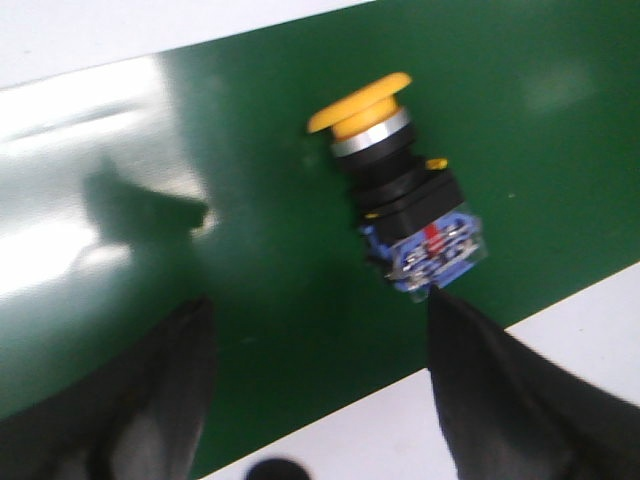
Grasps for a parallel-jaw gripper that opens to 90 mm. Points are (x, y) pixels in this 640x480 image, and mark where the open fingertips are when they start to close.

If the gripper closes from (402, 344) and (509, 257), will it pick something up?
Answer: No

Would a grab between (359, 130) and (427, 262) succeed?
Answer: No

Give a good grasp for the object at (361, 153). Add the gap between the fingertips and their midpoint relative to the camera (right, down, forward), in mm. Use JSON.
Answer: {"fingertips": [[335, 241], [449, 157]], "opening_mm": 56, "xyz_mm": [27, -7, 180]}

